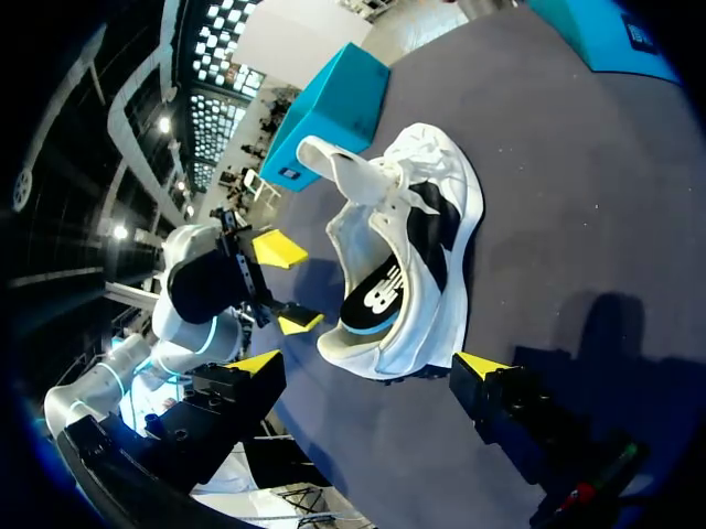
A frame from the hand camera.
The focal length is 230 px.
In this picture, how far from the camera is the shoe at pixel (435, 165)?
19.6 cm.
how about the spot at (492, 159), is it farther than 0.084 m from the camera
Yes.
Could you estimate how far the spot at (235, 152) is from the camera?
564.7 cm.
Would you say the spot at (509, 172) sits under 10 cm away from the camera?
No.
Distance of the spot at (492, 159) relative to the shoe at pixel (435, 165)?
7.9 cm.
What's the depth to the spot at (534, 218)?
16.7 cm.
